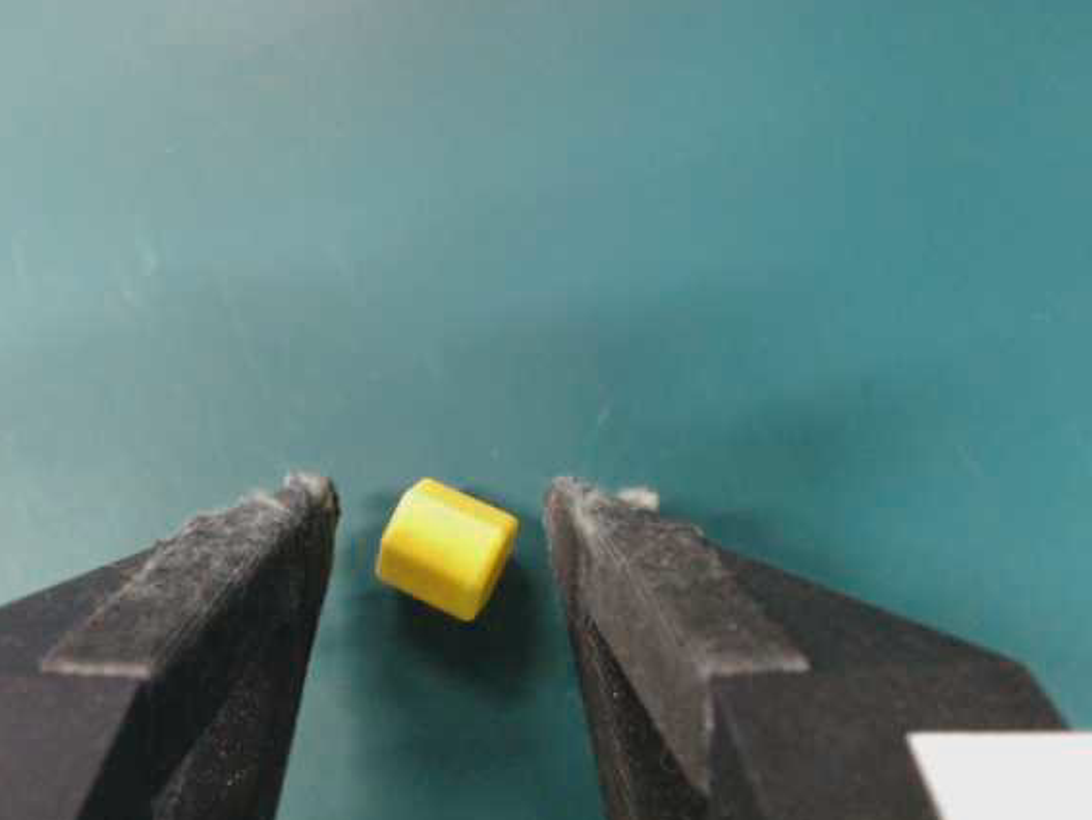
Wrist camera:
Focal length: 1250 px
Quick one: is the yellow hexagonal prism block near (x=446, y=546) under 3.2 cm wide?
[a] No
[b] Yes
[b] Yes
